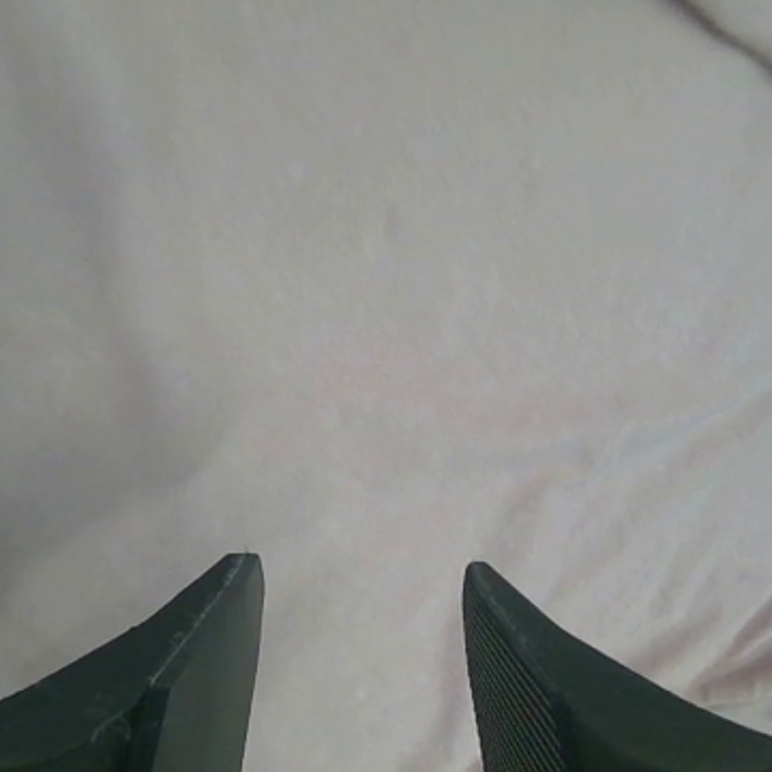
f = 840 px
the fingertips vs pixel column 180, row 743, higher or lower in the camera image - higher
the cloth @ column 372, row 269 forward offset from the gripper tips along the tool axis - 8.6 centimeters
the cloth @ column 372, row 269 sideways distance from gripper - 0.3 centimeters right
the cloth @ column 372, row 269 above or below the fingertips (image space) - above
